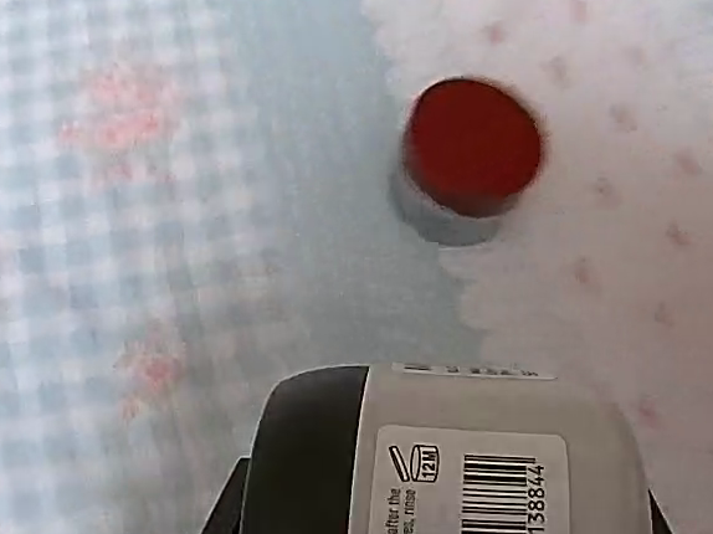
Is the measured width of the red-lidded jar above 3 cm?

Yep

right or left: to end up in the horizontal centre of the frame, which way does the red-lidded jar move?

Left

